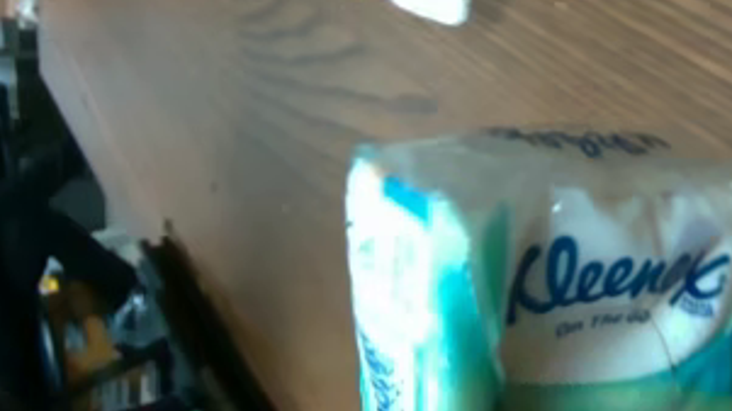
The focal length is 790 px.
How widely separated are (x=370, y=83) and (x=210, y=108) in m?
0.167

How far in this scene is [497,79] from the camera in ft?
0.715

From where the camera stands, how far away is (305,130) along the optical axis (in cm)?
33.0

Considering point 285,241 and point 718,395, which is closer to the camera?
point 718,395

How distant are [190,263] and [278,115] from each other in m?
0.170

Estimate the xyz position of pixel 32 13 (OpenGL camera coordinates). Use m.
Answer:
(-0.327, 0.191, -0.828)

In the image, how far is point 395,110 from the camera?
0.267m

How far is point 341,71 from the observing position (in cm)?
29.6

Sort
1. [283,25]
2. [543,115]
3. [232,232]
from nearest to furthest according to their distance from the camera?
1. [543,115]
2. [283,25]
3. [232,232]

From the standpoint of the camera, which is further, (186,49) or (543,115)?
(186,49)

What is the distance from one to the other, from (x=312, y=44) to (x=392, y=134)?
65 mm

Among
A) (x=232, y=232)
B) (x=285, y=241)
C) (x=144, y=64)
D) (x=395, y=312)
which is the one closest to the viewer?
(x=395, y=312)

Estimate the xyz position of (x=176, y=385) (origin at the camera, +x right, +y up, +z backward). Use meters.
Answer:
(-0.096, -0.093, -0.425)

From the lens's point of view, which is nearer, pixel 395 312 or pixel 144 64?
pixel 395 312

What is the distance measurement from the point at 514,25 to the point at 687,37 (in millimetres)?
57

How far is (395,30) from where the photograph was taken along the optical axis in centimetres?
26.0

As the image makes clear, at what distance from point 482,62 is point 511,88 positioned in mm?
15

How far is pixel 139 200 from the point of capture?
57.6 cm

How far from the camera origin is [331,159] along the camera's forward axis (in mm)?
311

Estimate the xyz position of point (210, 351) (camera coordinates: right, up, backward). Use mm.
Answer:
(-82, -78, -438)

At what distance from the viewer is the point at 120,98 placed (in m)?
0.584

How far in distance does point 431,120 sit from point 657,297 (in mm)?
166

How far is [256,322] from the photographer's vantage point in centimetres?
40.7
